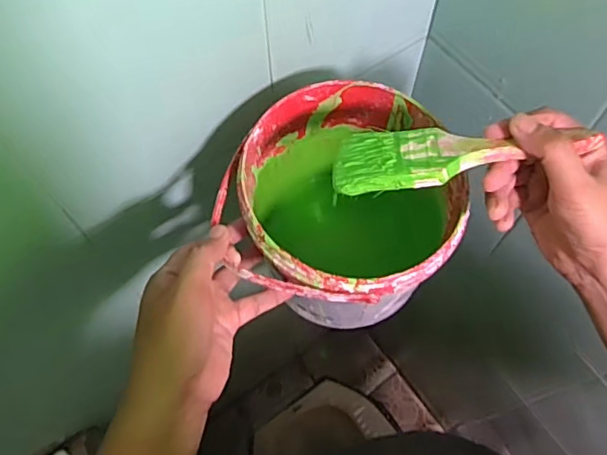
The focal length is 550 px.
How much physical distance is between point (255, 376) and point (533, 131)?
1316 mm

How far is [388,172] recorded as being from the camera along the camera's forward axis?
360 mm

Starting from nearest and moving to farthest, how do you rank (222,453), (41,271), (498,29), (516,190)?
(516,190) < (498,29) < (41,271) < (222,453)

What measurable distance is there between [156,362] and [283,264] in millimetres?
112

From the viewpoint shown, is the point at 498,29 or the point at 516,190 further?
the point at 498,29

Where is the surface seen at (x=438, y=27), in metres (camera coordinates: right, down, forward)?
(0.146, -0.215, 0.571)

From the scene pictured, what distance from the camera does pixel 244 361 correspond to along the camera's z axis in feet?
5.013

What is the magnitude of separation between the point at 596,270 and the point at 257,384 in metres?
1.283

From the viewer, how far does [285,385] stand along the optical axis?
1563 millimetres

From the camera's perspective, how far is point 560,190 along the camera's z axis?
0.344 m

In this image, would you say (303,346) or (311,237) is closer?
(311,237)

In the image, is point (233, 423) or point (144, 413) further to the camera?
point (233, 423)

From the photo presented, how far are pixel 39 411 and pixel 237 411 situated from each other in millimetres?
538

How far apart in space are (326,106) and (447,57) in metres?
0.189

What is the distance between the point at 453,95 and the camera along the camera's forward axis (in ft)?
2.002

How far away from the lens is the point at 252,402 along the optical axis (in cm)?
152.6

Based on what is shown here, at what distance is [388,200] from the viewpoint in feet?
1.993

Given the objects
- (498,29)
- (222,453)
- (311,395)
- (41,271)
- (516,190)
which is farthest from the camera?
(311,395)

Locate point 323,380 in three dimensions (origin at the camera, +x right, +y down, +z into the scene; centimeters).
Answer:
(6.0, 43.5, 158.7)

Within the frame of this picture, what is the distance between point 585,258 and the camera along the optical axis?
36.4 cm

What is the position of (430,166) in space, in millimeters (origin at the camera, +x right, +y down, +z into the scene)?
(85, -41, 358)

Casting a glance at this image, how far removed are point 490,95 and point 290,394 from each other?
119.3 cm

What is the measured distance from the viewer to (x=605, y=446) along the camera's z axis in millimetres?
779
